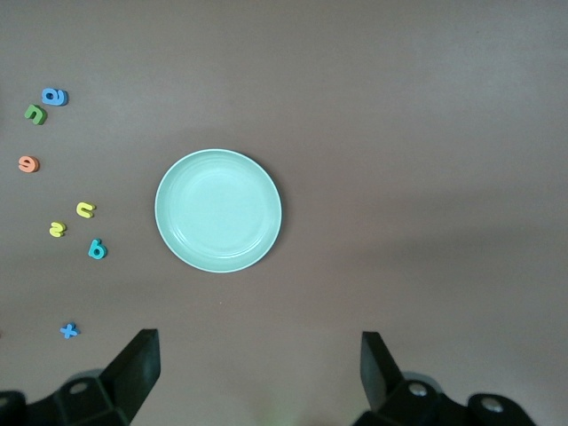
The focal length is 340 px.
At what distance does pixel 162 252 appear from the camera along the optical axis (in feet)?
1.906

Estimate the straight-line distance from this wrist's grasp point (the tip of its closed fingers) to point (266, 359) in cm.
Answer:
50.5

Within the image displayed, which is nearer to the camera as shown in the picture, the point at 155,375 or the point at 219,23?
the point at 155,375

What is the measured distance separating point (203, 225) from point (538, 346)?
2.054 feet

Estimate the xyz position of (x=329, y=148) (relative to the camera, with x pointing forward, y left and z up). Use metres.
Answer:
(0.538, -0.068, 0.103)

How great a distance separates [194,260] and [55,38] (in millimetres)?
394

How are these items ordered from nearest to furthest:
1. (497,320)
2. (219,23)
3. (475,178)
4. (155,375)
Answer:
(155,375)
(219,23)
(475,178)
(497,320)

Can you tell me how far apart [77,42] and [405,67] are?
1.611 feet

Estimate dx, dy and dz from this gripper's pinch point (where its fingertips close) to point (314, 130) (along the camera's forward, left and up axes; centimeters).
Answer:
(36.8, -5.5, 19.0)

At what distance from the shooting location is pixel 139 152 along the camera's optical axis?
0.543 m

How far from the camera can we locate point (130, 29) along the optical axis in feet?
1.653

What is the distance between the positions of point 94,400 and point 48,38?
1.956 feet

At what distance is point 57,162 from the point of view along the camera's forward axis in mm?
549

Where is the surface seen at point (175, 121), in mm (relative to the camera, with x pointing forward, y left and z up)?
(532, 172, 145)

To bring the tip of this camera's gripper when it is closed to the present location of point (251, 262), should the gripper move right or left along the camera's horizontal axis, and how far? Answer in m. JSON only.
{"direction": "left", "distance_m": 0.045}

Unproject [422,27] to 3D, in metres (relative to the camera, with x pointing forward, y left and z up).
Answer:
(0.498, -0.200, 0.273)

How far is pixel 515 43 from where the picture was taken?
0.500 metres

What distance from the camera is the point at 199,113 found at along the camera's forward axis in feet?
1.734

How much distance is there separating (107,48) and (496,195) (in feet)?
2.120

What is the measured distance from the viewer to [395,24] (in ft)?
1.631

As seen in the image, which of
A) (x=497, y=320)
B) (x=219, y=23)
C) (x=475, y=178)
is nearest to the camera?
(x=219, y=23)

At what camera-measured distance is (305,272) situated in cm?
58.4

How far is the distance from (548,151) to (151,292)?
2.271ft

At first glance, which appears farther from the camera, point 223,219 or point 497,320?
point 497,320

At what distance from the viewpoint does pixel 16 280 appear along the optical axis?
59.6cm

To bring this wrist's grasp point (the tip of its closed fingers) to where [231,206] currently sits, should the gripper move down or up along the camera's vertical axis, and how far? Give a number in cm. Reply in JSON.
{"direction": "up", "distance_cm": 7.3}

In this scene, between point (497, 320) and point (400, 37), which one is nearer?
point (400, 37)
